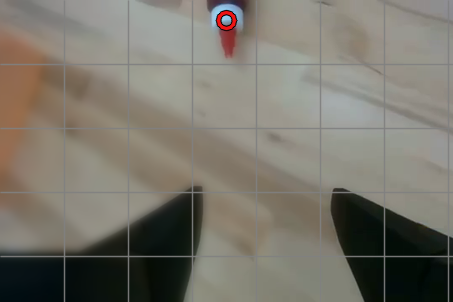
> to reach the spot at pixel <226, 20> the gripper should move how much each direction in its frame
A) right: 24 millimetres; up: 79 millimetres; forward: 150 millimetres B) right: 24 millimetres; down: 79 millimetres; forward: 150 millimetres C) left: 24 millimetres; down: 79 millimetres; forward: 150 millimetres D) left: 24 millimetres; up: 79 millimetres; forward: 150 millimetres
D) left: 24 millimetres; up: 79 millimetres; forward: 150 millimetres
